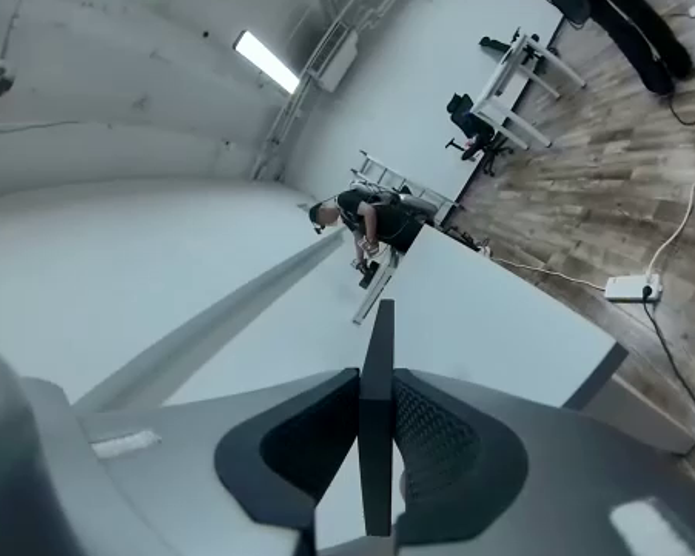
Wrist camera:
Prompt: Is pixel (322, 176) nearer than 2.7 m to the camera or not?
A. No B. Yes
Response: A

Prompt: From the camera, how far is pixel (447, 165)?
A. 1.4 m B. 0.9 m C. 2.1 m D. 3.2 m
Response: D

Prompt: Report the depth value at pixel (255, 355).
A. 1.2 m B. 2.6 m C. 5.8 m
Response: A

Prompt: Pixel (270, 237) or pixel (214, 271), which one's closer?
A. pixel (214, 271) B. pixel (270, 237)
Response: A

